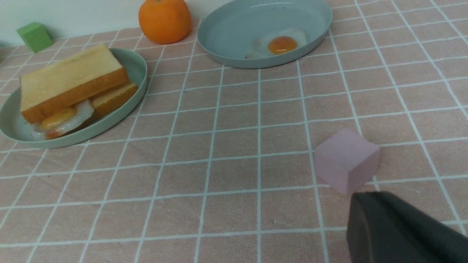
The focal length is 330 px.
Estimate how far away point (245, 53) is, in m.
0.437
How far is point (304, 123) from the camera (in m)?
0.334
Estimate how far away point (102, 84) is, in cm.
37.5
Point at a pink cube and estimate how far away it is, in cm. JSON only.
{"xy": [345, 159], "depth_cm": 24.6}
